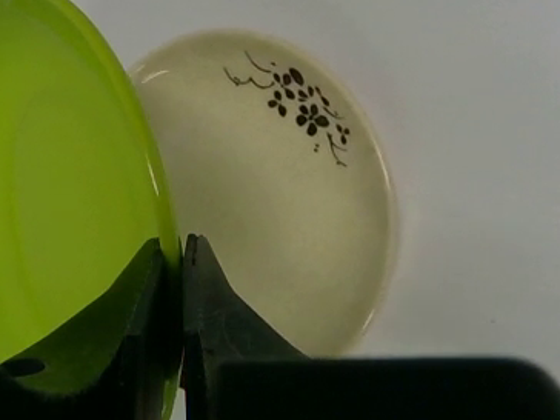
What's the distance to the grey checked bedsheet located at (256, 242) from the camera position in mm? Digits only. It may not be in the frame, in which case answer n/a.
n/a

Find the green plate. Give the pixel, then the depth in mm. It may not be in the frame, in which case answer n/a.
(43, 179), 199 millimeters

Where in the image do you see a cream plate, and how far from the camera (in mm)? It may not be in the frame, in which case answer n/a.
(282, 185), 236 millimeters

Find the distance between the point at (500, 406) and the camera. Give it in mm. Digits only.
34

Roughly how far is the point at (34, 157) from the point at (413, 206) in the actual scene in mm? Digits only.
133

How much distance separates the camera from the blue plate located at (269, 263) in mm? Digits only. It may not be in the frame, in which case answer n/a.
n/a

